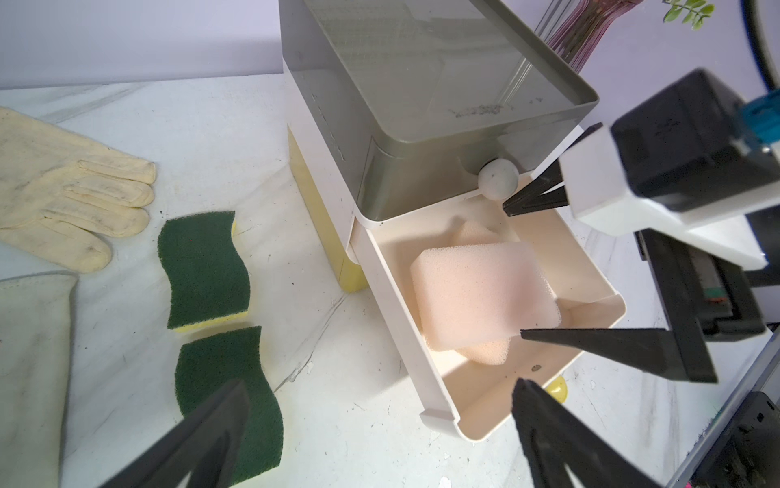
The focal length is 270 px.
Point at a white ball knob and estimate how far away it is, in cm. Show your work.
Pixel: (499, 175)
Opposite edges: (487, 164), (510, 195)
Size in the image = sqrt((510 - 487)^2 + (195 - 164)^2) = 39 px
True size: about 2.8 cm
Depth = focal length * true size / size in the image = 270 * 2.8 / 39 = 19.4 cm
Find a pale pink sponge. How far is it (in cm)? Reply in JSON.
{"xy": [483, 292], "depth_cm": 21.4}
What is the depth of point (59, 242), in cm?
27.1
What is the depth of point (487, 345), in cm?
22.3
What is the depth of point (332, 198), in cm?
25.1
